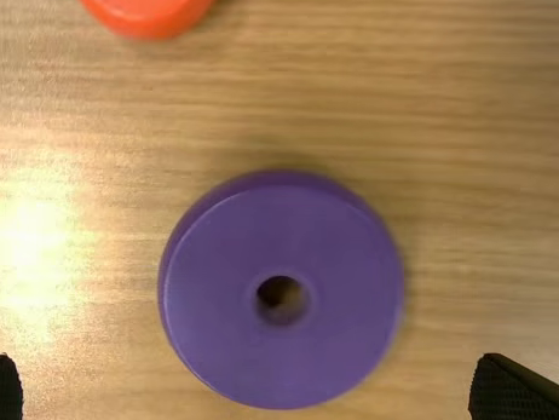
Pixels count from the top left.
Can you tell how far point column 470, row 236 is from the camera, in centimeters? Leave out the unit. 16.2
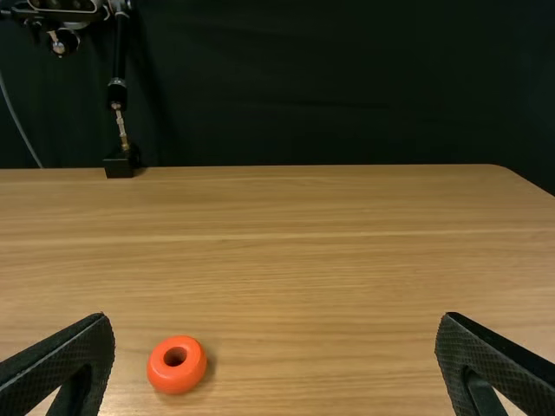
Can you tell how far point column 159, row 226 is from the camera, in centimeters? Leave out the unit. 44.4
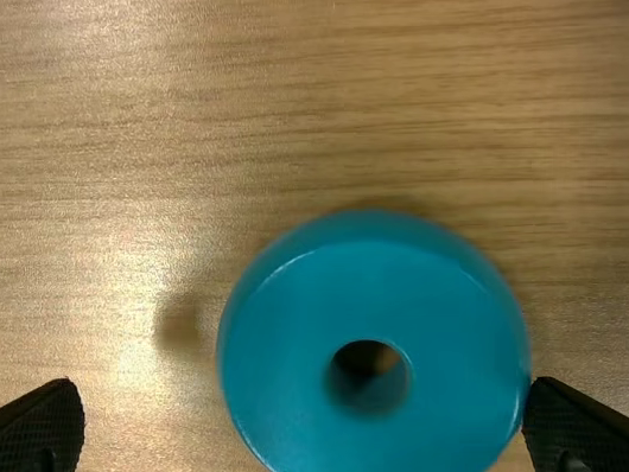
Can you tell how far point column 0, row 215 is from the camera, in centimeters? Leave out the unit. 10.9
